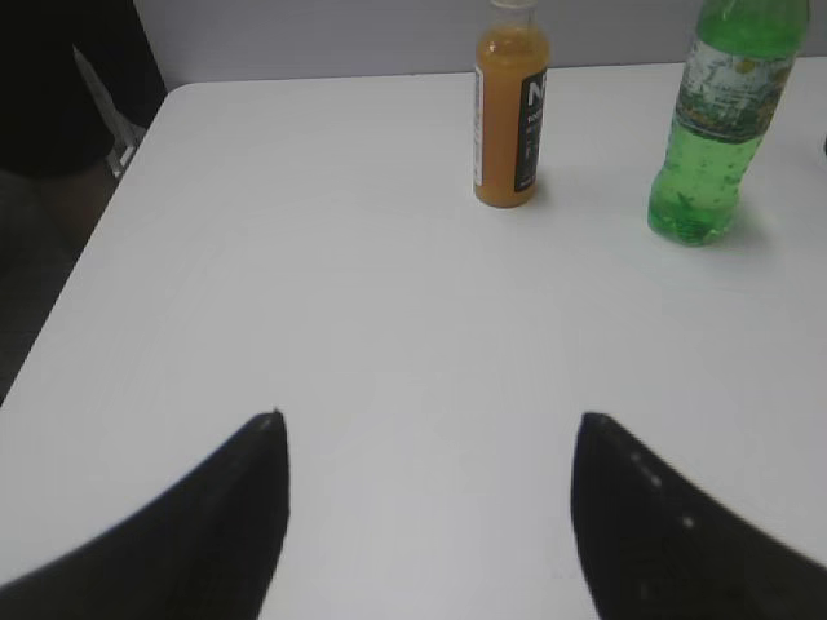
What's the planar correction from the current tool axis to the sprite bottle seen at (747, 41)? 17.4 cm right and 7.8 cm up
how far do I still have to push forward to be even with the sprite bottle 27.0 cm
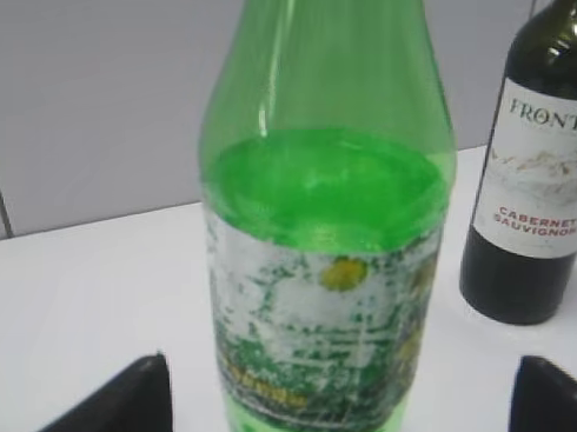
how far do I still have to push forward to be even with the wine bottle seen at (521, 248) 15.7 cm
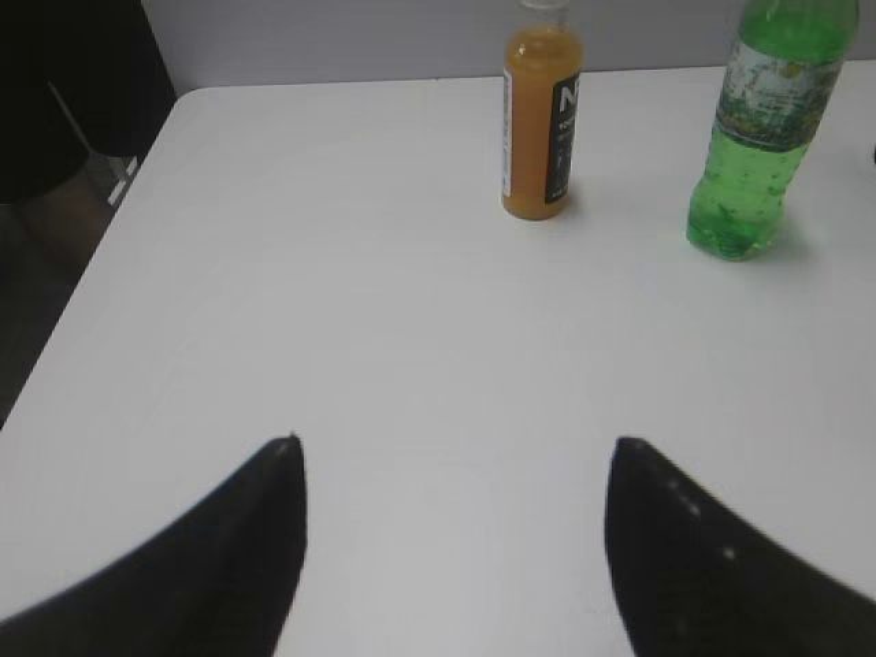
how far do I still have to push forward to be even with the sprite bottle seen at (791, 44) 27.0 cm
